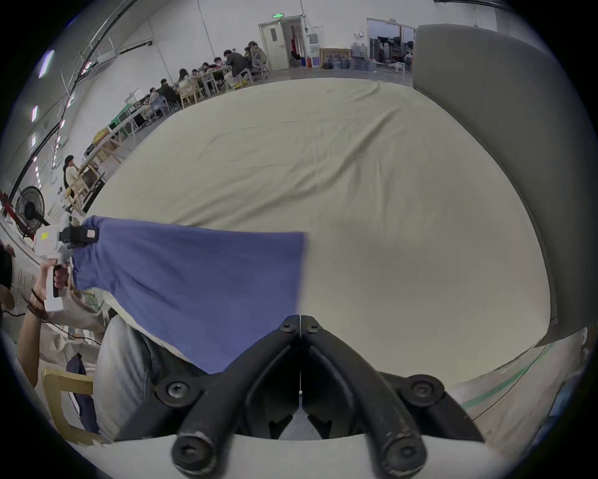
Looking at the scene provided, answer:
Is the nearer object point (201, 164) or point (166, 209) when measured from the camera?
point (166, 209)

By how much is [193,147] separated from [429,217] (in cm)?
69.8

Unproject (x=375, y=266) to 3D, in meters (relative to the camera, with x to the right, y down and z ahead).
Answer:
(0.100, 0.036, 0.216)

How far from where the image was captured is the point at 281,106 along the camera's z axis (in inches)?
21.70

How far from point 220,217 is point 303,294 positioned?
0.20 m

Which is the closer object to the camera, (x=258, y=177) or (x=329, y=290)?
(x=329, y=290)

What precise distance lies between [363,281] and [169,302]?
0.31 metres

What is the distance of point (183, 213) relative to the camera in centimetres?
31.9

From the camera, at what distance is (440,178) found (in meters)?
0.28

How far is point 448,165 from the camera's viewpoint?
29.5 cm

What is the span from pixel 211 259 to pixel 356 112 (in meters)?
0.58

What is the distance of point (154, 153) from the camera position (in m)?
0.59

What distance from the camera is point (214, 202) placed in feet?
1.04

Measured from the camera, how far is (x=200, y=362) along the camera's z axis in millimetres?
184

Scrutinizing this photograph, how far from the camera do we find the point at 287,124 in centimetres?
45.0

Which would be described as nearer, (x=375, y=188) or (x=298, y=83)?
(x=375, y=188)

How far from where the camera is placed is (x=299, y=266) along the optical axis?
0.766 feet

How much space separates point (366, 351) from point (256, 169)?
372mm

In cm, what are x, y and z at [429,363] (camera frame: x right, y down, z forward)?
(16.5, 15.7, 14.7)

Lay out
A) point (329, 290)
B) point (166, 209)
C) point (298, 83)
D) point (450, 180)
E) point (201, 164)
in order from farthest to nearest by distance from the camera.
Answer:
point (298, 83) → point (201, 164) → point (166, 209) → point (450, 180) → point (329, 290)

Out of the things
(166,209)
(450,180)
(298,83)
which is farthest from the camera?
(298,83)

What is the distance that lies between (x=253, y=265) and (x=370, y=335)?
0.18 m

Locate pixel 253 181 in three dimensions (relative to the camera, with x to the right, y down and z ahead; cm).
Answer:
(-9.0, -11.5, 33.0)
